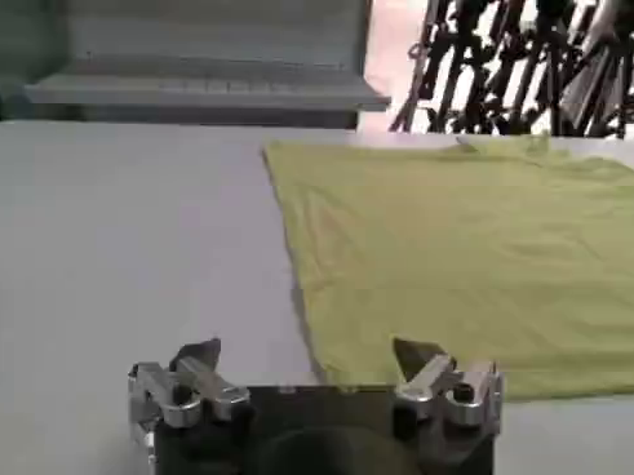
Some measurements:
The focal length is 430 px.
**Question:** Camera-to-spot at pixel (20, 174) range?
**Answer:** Approx. 0.429 metres

**Question:** What depth does the camera see the spot at pixel (338, 350) at?
**Answer:** Approx. 0.268 metres

**Question:** Give me the depth of the spot at pixel (488, 71).
**Answer:** Approx. 1.190 metres

**Question:** The spot at pixel (189, 90) — depth?
**Answer:** Approx. 1.061 metres

**Question:** The spot at pixel (38, 221) — depth?
**Answer:** Approx. 0.356 metres

**Question:** How far apart, point to point, are the spot at pixel (338, 350) and the spot at pixel (20, 174)?
**Answer:** Approx. 0.393 metres

